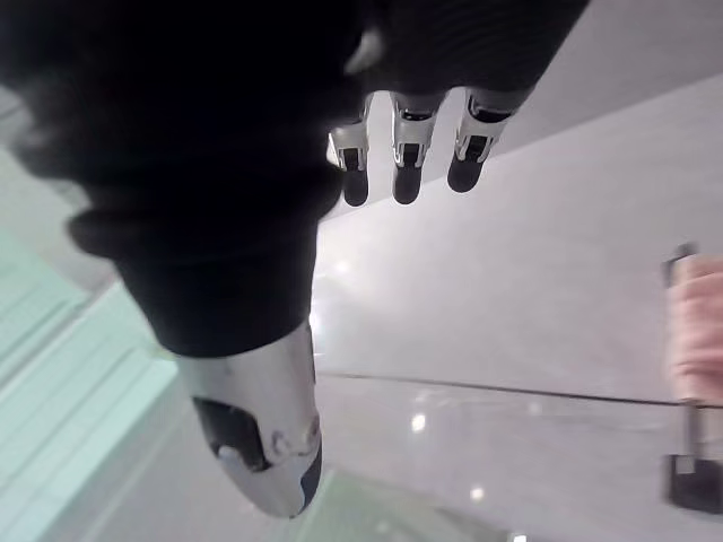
Tell me the distance from the camera to the surface at [258, 288].

2.4 inches or so.

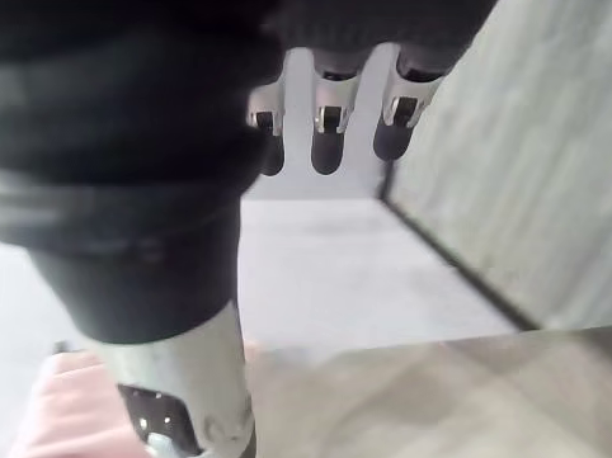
Tell me the distance from the camera to the surface at [293, 377].

5.6 inches or so.

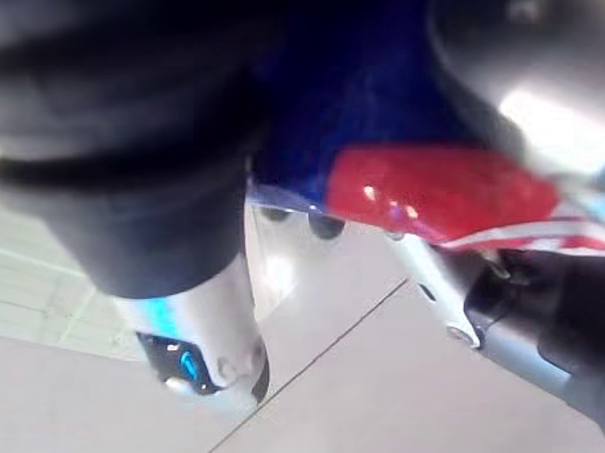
Tell me the distance from the camera to the surface at [365, 65].

2.9 inches or so.

